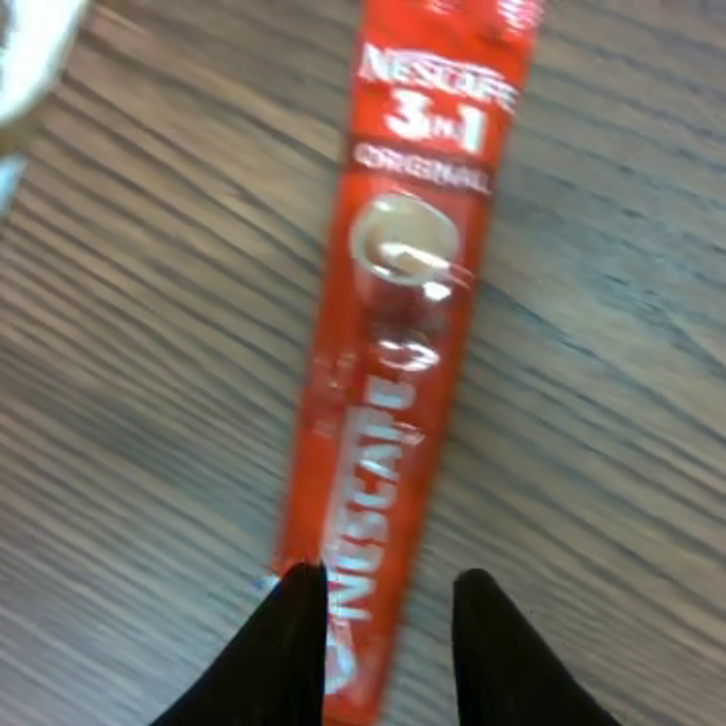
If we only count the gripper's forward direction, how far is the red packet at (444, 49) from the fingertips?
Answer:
2.5 inches
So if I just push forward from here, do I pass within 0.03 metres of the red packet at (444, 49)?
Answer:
no
